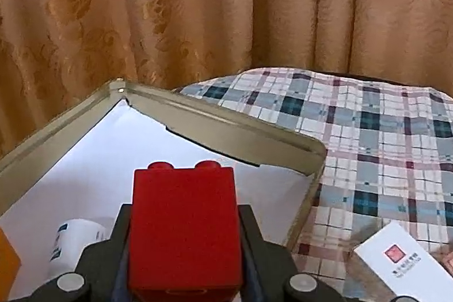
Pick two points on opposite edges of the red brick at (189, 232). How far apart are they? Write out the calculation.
Real size ≈ 3.1 cm
Endpoints: (129, 234), (239, 231)
Size in pixels = √((239 - 129)² + (234 - 231)²) = 110 px
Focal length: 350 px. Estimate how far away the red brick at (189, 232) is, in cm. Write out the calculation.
Distance = focal length · real size / size in pixels = 350 · 3.1 / 110 = 9.9 cm
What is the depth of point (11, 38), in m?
0.640
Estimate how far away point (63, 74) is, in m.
0.620
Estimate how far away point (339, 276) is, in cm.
19.7
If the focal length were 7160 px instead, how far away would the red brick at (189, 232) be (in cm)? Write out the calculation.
Distance = focal length · real size / size in pixels = 7160 · 3.1 / 110 = 201.8 cm
